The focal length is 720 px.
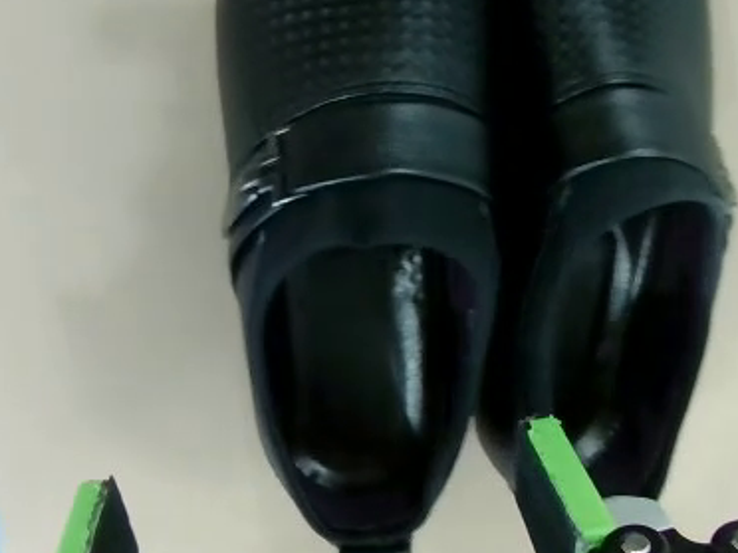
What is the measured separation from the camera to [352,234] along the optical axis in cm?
17.8

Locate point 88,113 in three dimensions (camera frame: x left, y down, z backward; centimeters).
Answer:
(10.6, -6.2, -25.5)

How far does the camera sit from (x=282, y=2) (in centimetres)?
20.1

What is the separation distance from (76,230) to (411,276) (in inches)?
5.83

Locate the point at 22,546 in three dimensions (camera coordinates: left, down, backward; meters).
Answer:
(0.172, 0.142, -0.322)

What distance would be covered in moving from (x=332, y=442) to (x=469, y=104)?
0.346 ft

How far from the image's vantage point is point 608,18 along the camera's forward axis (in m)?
0.198

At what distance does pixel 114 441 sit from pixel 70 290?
0.242 feet

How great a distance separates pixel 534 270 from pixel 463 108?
0.166 feet

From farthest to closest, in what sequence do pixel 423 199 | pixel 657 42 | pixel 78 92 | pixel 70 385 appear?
1. pixel 70 385
2. pixel 78 92
3. pixel 657 42
4. pixel 423 199

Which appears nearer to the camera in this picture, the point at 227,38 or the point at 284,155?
the point at 284,155

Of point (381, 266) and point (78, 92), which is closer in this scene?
point (381, 266)

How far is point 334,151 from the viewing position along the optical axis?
183 millimetres

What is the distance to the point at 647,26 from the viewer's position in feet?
0.656

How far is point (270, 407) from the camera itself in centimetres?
20.9

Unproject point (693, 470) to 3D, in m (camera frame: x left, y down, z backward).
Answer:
(-0.171, 0.101, -0.343)

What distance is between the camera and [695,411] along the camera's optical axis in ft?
1.084

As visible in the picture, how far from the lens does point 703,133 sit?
0.202 m

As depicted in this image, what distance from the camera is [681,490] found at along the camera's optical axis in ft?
1.137

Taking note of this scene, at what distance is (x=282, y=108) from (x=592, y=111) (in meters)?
0.087

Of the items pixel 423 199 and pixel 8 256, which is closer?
pixel 423 199

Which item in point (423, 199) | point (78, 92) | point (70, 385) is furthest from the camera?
point (70, 385)

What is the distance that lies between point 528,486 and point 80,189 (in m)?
0.207
